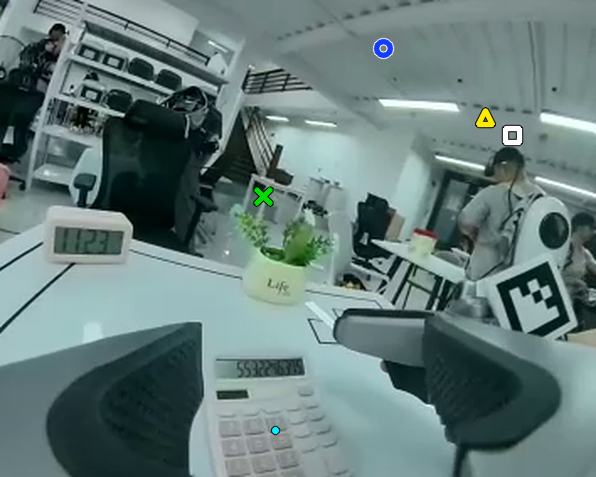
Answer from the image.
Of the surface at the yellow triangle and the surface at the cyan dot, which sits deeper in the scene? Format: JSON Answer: {"result": "surface at the yellow triangle"}
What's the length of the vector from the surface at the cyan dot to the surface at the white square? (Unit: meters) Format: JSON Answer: {"result_m": 4.85}
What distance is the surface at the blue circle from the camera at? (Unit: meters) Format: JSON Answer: {"result_m": 2.50}
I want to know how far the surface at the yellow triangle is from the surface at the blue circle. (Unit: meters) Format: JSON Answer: {"result_m": 1.94}
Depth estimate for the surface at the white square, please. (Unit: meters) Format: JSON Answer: {"result_m": 3.08}
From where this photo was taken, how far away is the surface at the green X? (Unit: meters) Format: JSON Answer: {"result_m": 3.72}
